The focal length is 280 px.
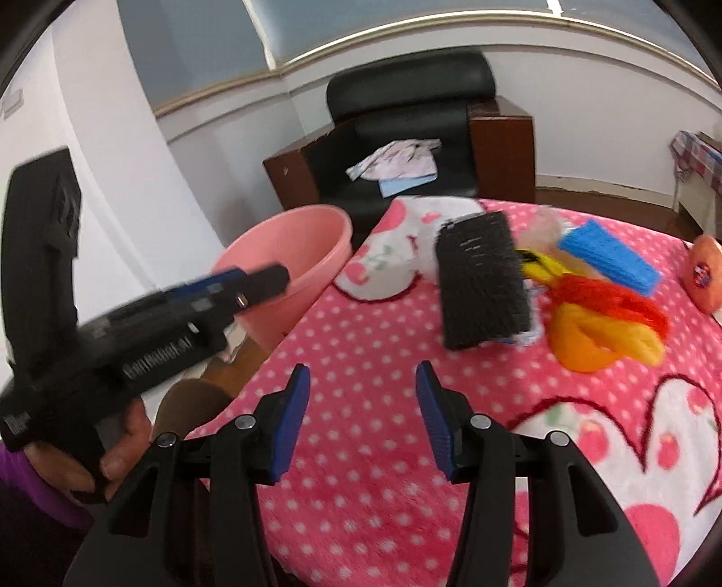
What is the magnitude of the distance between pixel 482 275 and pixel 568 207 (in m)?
1.368

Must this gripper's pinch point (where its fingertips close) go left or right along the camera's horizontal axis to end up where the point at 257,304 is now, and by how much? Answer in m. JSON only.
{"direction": "left", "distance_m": 0.055}

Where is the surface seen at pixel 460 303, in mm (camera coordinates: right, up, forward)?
(72, -5, 197)

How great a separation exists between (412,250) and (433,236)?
76 millimetres

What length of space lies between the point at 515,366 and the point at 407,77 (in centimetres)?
128.8

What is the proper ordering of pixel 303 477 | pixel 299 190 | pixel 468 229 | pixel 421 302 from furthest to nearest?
pixel 299 190
pixel 421 302
pixel 468 229
pixel 303 477

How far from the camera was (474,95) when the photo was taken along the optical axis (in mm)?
888

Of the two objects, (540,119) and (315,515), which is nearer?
(315,515)

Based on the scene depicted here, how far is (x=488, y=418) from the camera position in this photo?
0.076m

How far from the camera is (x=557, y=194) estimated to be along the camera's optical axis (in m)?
1.163

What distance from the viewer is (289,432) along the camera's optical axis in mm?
84

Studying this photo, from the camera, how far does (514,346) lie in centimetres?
19.8

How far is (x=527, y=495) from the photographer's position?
116 millimetres

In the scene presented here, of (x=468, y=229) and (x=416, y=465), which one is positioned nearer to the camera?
(x=416, y=465)

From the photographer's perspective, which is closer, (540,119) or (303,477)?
(303,477)

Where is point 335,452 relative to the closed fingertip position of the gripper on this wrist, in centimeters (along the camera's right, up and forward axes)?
(-2.0, -7.5, 4.9)

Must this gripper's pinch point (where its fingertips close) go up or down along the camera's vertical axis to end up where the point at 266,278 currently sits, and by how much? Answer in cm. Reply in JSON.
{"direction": "up", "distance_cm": 4.6}

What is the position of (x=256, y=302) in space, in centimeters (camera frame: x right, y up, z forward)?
(-5.4, -0.3, 13.5)

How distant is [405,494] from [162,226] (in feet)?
3.107

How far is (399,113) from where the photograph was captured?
1043mm

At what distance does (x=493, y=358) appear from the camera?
0.198 metres

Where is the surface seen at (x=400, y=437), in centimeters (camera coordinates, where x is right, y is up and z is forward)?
(2.6, -9.7, 17.6)

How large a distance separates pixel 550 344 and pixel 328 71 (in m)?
1.615

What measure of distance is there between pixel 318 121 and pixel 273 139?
1.017 ft

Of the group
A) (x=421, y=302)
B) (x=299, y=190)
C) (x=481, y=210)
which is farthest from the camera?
(x=299, y=190)

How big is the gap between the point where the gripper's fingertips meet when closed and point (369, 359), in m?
0.105

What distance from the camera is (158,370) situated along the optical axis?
70mm
